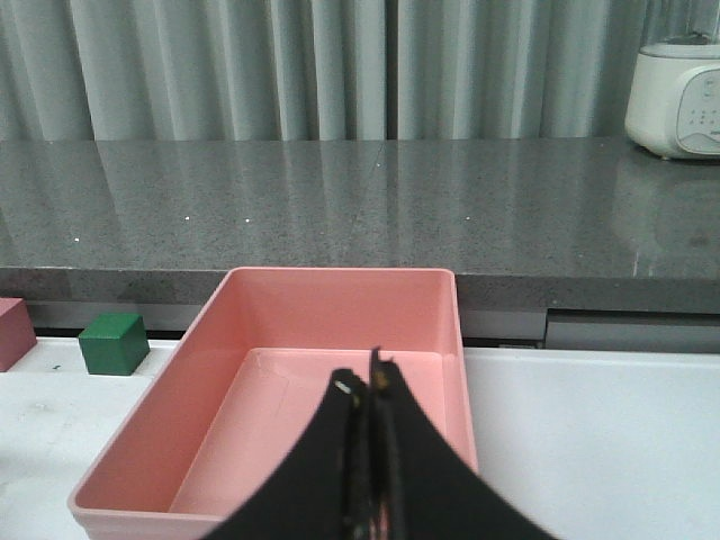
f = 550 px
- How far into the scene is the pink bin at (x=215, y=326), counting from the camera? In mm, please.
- I'd estimate 537 millimeters.
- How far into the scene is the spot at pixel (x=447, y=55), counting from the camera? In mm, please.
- I'd estimate 1116 millimeters.
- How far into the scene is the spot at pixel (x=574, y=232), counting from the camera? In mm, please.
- I'd estimate 685 millimeters.
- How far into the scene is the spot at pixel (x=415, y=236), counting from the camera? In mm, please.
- I'd estimate 688 millimeters.
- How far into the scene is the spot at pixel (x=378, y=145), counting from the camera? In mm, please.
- I'd estimate 1122 millimeters.
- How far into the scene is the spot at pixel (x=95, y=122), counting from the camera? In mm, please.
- I'd estimate 1252 millimeters.
